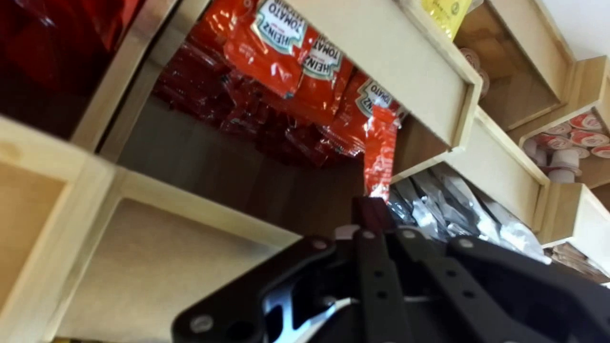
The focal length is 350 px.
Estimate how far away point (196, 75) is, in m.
0.187
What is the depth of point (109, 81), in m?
0.124
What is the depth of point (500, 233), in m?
0.240
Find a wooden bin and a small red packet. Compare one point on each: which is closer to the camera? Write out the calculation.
Wooden bin: at (522, 32), depth ≈ 27.6 cm
Small red packet: at (382, 130), depth ≈ 19.6 cm
Compare the depths: 19.6 < 27.6
Closer to the camera: small red packet
